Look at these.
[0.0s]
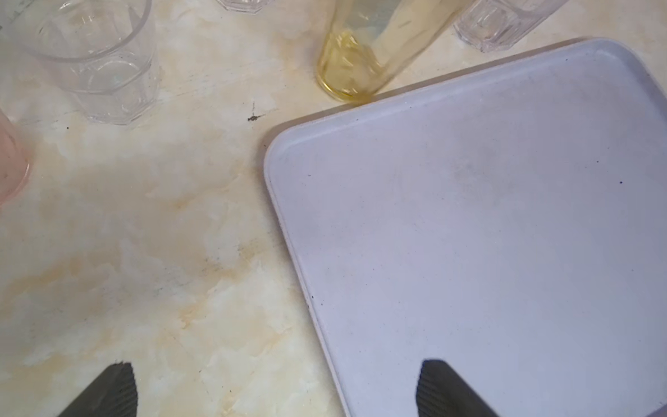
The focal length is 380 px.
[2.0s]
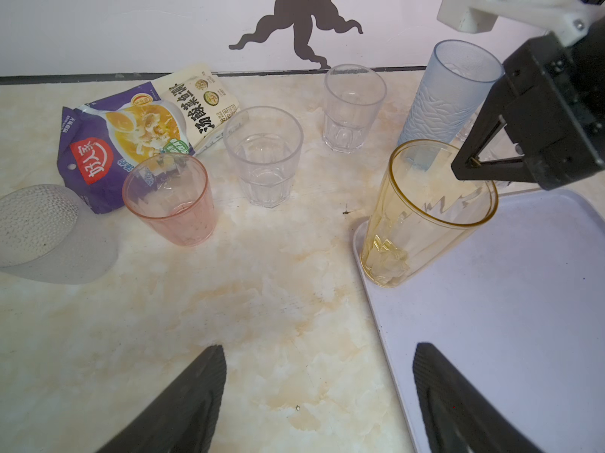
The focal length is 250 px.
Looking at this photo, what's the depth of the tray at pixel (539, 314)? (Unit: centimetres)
28.4
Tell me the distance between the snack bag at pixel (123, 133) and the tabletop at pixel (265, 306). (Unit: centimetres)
29.3
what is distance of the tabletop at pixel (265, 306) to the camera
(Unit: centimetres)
27.6
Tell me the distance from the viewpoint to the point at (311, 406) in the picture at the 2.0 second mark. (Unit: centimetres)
23.9
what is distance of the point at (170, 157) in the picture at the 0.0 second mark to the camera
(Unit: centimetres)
26.8
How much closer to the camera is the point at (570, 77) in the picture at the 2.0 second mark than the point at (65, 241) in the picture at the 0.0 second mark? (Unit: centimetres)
12.4
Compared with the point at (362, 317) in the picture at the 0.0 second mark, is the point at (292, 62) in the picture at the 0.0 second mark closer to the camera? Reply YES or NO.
NO
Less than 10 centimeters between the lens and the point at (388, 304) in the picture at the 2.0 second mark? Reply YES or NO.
NO
